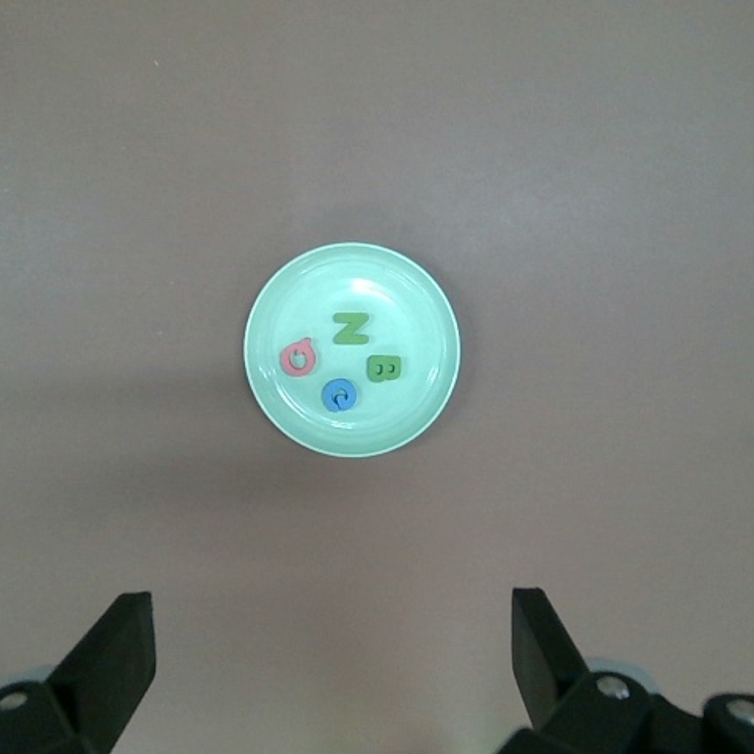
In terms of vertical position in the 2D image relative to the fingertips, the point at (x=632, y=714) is further down.
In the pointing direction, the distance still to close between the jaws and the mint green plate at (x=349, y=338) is 42 cm.
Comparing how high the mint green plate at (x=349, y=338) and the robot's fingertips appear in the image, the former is higher.
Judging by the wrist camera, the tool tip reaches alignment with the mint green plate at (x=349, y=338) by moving up.
